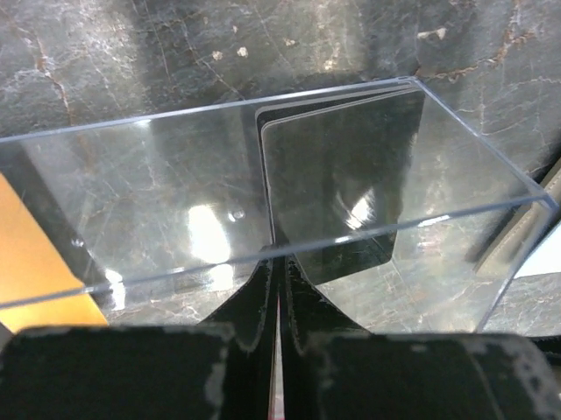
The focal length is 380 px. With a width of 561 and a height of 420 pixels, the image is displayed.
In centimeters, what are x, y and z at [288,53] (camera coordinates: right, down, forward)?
(0.2, -4.6, 11.1)

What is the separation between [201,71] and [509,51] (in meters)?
0.100

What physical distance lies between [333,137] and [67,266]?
0.105 m

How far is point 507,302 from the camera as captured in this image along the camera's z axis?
252mm

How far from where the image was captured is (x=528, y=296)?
0.250m

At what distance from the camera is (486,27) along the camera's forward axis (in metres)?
0.116

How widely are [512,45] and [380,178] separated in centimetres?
6.0

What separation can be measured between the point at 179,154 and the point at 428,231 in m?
0.122

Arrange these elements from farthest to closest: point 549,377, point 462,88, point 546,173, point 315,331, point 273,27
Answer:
point 546,173 > point 462,88 > point 273,27 > point 315,331 > point 549,377

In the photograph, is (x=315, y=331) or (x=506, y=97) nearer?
(x=315, y=331)

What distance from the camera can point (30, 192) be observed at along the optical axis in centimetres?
12.1

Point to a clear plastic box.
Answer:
(171,200)

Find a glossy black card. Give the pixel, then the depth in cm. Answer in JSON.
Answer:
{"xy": [337, 175], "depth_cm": 13.3}

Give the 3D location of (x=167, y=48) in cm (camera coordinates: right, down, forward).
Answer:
(-3.1, -4.4, 10.3)

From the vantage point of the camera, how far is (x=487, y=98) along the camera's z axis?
0.135 meters

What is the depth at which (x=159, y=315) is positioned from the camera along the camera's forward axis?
0.185 metres

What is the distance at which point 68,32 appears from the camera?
0.097 m

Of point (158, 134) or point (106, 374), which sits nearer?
point (106, 374)

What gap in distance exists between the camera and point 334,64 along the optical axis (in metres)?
0.115
